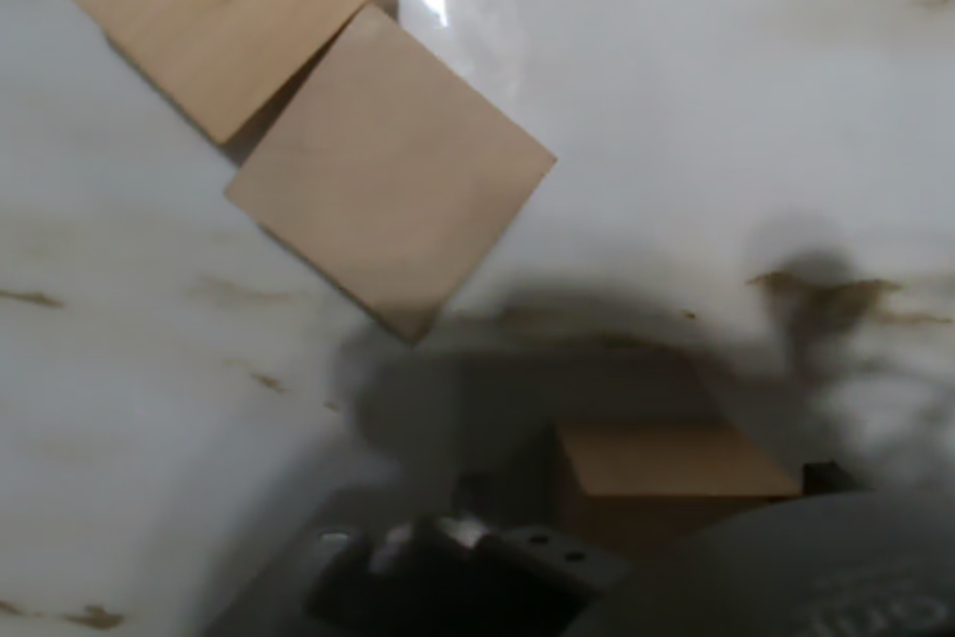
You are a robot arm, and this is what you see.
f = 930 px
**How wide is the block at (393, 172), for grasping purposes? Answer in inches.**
1.9 in

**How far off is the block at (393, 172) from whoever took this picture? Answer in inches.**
7.3 in

